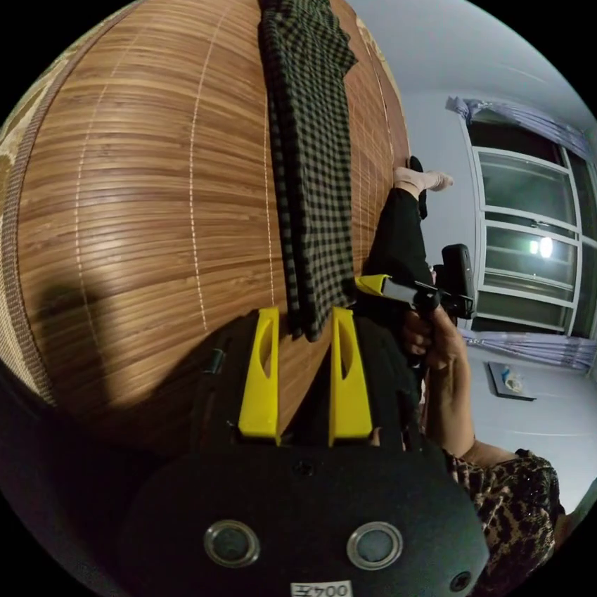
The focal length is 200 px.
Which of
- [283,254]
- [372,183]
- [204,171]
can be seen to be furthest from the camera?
[372,183]

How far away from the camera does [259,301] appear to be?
0.170 meters

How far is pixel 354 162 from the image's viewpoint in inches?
12.27

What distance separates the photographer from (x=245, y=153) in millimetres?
136

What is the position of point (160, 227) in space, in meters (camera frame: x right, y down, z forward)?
(-0.080, -0.043, 0.096)

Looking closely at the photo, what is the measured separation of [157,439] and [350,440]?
0.132 meters

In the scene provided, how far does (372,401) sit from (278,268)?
145 mm

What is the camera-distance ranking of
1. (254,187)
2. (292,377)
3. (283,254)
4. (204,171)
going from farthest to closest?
(292,377)
(283,254)
(254,187)
(204,171)

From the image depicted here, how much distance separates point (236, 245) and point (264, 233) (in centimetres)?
3.2

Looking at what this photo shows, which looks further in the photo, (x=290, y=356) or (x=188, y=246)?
(x=290, y=356)

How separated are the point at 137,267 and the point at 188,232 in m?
0.039

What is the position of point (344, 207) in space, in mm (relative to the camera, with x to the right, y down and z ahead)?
(63, -127, 256)

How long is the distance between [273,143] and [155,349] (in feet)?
0.628

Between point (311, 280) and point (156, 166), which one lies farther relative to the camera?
point (311, 280)

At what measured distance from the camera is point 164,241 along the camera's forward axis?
100 mm

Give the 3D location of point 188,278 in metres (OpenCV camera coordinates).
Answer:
(-0.070, -0.013, 0.116)

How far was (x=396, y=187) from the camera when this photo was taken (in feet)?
1.868

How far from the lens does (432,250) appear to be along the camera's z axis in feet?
5.692

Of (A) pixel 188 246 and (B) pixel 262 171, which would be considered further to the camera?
(B) pixel 262 171

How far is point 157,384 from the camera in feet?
0.327

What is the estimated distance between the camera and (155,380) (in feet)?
0.323

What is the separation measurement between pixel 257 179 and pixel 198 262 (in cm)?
8.8

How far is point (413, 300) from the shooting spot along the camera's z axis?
0.250 metres
